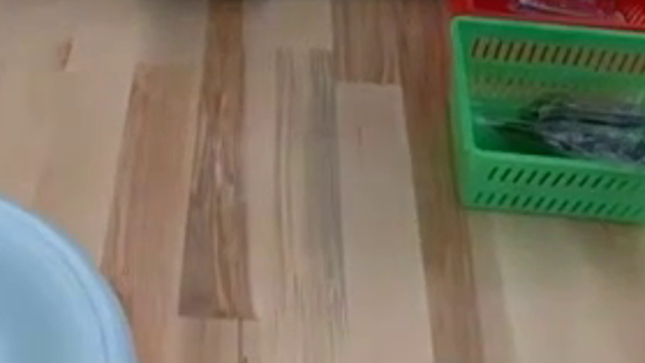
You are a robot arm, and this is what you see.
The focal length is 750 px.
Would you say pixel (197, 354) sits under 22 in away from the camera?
yes
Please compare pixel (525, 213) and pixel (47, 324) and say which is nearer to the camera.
pixel (47, 324)
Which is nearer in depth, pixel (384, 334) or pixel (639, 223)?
pixel (384, 334)
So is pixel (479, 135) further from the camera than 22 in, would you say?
no
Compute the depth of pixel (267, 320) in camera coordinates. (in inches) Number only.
15.1
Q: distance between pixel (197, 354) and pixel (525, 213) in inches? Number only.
8.4
